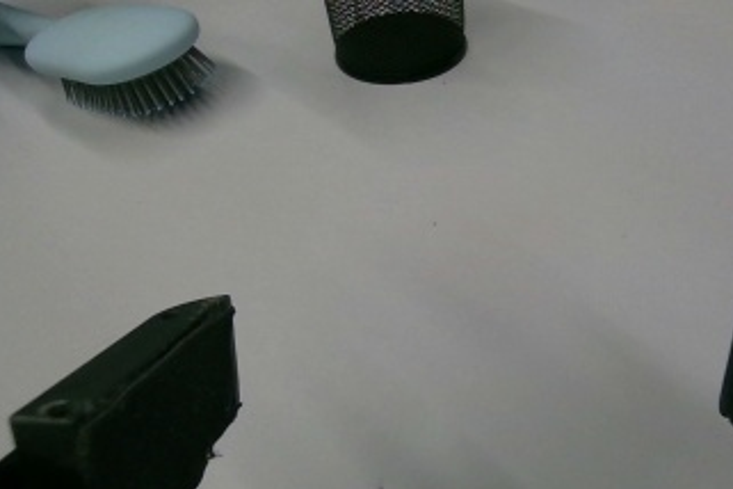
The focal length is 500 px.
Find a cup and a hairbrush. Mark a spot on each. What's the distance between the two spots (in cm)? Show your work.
Cup: pixel (396, 35), depth ~ 27.9 cm
Hairbrush: pixel (115, 46), depth ~ 26.8 cm
Gap in the image plane ~ 15.3 cm
Depth gap = 27.9 - 26.8 = 1.1 cm
Straight-line distance = sqrt(gap in the image plane**2 + depth gap**2) = sqrt(15.3**2 + 1.1**2) = 15.3 cm
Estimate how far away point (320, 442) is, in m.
0.158
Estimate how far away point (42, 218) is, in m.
0.240
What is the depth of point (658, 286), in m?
0.183
